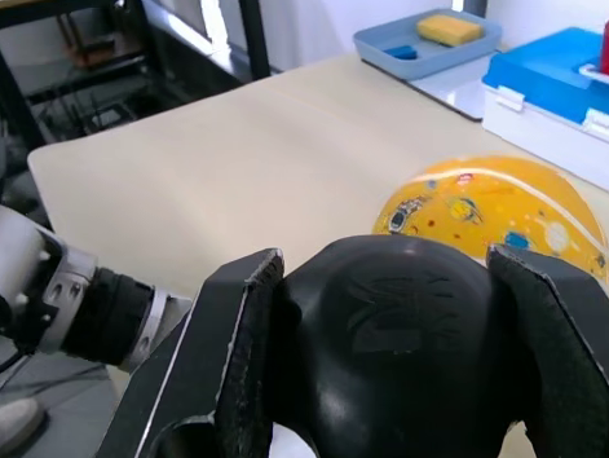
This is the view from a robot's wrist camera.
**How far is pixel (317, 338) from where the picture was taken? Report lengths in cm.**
Somewhere near 7.7 cm.

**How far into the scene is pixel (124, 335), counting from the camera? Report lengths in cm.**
Roughly 33.0 cm.

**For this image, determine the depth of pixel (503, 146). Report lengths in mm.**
625 mm, roughly.

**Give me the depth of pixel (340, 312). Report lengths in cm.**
Maybe 7.9 cm.

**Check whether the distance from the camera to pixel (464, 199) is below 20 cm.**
No.

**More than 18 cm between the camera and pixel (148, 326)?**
Yes.

